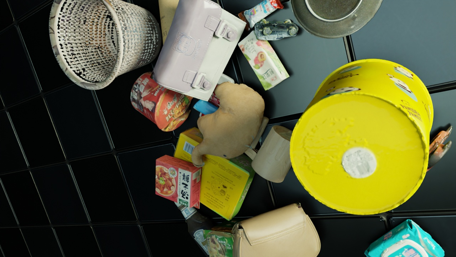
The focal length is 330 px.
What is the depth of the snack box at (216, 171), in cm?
85.1
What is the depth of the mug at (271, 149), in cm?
75.2
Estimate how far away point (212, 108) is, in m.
0.79
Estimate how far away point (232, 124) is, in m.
0.71
